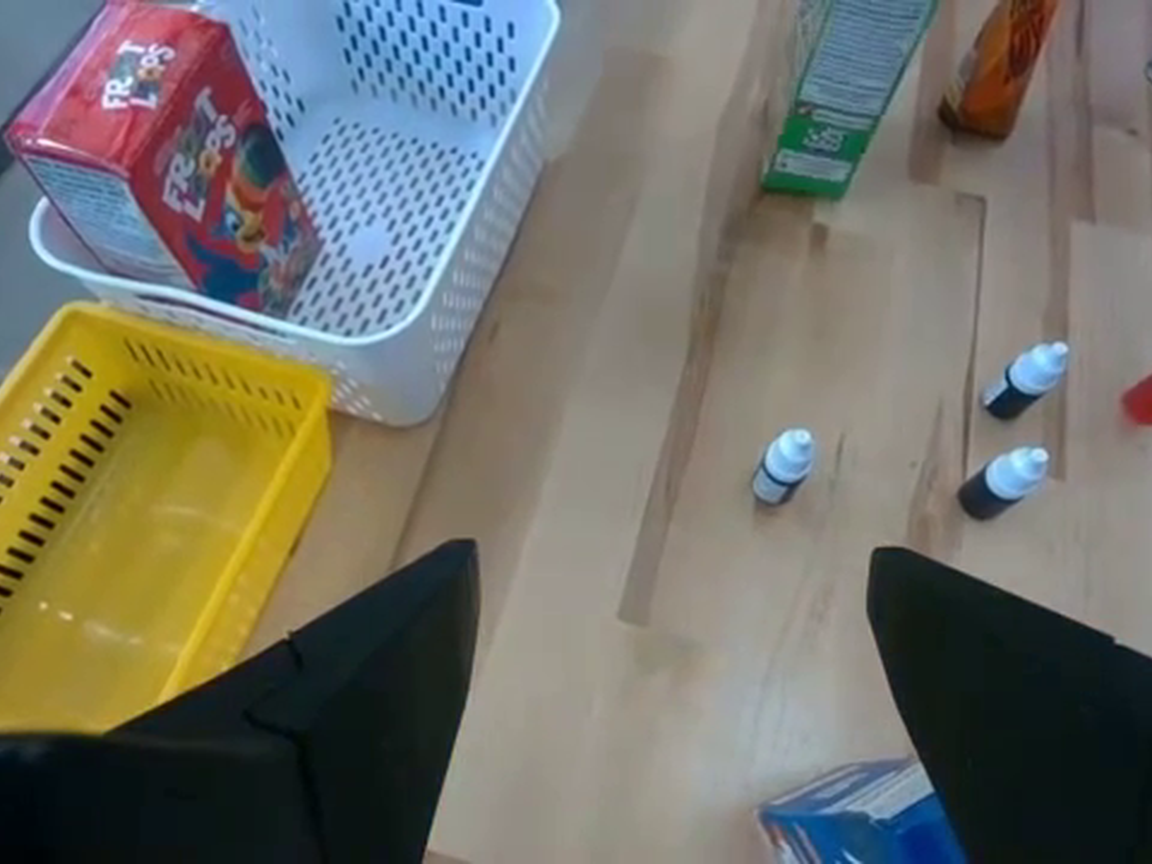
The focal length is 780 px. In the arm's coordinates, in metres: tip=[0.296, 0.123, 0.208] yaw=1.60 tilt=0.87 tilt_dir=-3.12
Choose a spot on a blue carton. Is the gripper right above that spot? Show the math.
Blue carton: pixel (865, 817)
Going straight down, the gripper lands at: (634, 768)
Gap right in the picture ≈ 0.051 m
Gap up in the picture ≈ -0.025 m
Picture right, in the arm's axes = (cos(yaw), sin(yaw)) = (cos(1.60), sin(1.60)) = (-0.029, 1.000)
Picture up, in the arm's axes = (-sin(yaw), cos(yaw)) = (-1.000, -0.029)
Move = gap right * picture right + gap up * picture up = 0.051 * (-0.029, 1.000) + (-0.025) * (-1.000, -0.029) = (0.024, 0.052) m
Target = tip + move = (0.296, 0.123) + (0.024, 0.052) = (0.320, 0.175) m
Distance to move = sqrt(0.024^2 + 0.052^2) = 0.057 m
Lined up (within 0.02 m)? 0.057 >= 0.02, so no
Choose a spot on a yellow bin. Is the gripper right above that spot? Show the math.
Yellow bin: pixel (58, 591)
Going straight down, the gripper lands at: (634, 768)
Gap right in the picture ≈ -0.223 m
Gap up in the picture ≈ 0.061 m
Picture right, in the arm's axes = (cos(yaw), sin(yaw)) = (cos(1.60), sin(1.60)) = (-0.029, 1.000)
Picture up, in the arm's axes = (-sin(yaw), cos(yaw)) = (-1.000, -0.029)
Move = gap right * picture right + gap up * picture up = -0.223 * (-0.029, 1.000) + 0.061 * (-1.000, -0.029) = (-0.055, -0.225) m
Target = tip + move = (0.296, 0.123) + (-0.055, -0.225) = (0.241, -0.102) m
Distance to move = sqrt((-0.055)^2 + (-0.225)^2) = 0.232 m
Lined up (within 0.02 m)? 0.232 >= 0.02, so no
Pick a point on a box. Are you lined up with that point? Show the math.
Box: pixel (145, 142)
Going straight down, the gripper lands at: (634, 768)
Gap right in the picture ≈ -0.153 m
Gap up in the picture ≈ 0.161 m
Picture right, in the arm's axes = (cos(yaw), sin(yaw)) = (cos(1.60), sin(1.60)) = (-0.029, 1.000)
Picture up, in the arm's axes = (-sin(yaw), cos(yaw)) = (-1.000, -0.029)
Move = gap right * picture right + gap up * picture up = -0.153 * (-0.029, 1.000) + 0.161 * (-1.000, -0.029) = (-0.157, -0.158) m
Target = tip + move = (0.296, 0.123) + (-0.157, -0.158) = (0.139, -0.035) m
Distance to move = sqrt((-0.157)^2 + (-0.158)^2) = 0.223 m
Lined up (within 0.02 m)? 0.223 >= 0.02, so no
